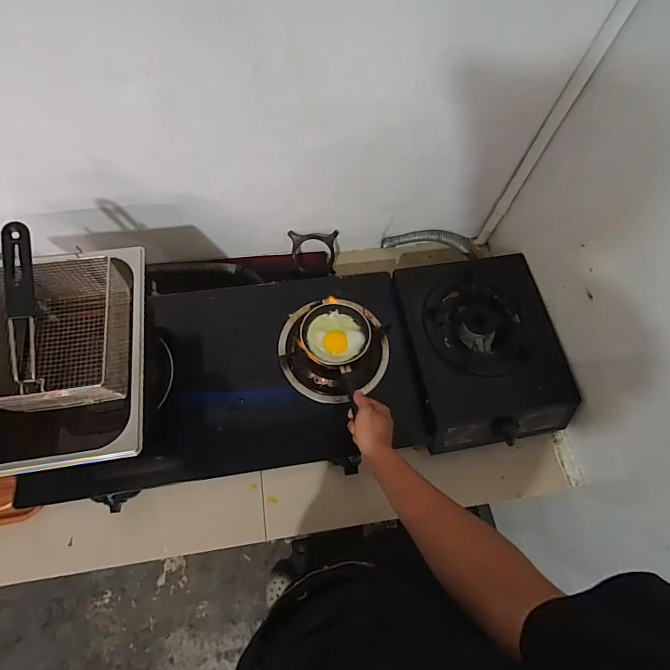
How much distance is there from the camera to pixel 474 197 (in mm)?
875

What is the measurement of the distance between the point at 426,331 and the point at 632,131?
434 millimetres

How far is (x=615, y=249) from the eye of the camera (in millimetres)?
642

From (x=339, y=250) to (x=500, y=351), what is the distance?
42.7 centimetres

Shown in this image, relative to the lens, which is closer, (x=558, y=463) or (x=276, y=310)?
(x=558, y=463)

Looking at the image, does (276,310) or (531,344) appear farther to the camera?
(276,310)

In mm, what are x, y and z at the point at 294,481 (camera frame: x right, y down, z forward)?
(-100, 359, 983)

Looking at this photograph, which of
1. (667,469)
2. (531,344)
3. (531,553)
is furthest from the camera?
(531,553)

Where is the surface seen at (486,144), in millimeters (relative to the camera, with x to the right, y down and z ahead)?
(288, -362, 763)

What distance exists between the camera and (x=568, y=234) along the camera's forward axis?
72.6 centimetres

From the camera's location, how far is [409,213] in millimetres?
891

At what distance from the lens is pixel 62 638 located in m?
1.139

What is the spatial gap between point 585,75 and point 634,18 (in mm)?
86

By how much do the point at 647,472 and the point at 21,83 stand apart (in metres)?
1.074

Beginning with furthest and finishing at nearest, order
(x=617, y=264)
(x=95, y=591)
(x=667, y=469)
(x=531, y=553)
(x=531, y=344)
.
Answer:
1. (x=95, y=591)
2. (x=531, y=553)
3. (x=531, y=344)
4. (x=617, y=264)
5. (x=667, y=469)

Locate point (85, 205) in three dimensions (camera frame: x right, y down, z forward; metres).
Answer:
(-0.457, -0.237, 0.732)

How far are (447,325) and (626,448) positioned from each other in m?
0.357

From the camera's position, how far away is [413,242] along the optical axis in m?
0.967

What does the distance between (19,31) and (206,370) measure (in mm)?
664

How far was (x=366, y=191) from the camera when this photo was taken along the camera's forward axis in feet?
2.776

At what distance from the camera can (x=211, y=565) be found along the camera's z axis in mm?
1231

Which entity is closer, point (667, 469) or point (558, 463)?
point (667, 469)

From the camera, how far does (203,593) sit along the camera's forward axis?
3.945 feet
